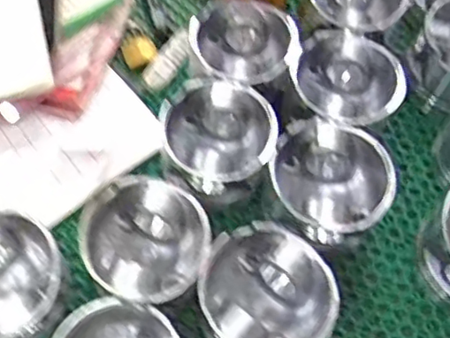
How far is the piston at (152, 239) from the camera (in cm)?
45.3
